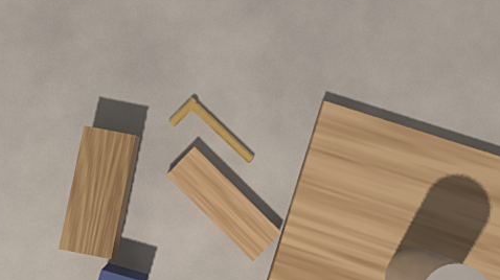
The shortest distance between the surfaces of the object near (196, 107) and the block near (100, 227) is 2 cm.
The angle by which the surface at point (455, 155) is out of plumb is 90°.
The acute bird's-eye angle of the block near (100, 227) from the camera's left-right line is 79°.
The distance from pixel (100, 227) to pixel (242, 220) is 8 cm.
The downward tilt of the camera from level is 85°.
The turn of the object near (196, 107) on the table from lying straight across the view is 43°.
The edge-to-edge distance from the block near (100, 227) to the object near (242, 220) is 2 cm.
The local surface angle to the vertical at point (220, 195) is 90°.
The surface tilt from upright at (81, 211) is 90°.
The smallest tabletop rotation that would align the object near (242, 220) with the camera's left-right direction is 44°.
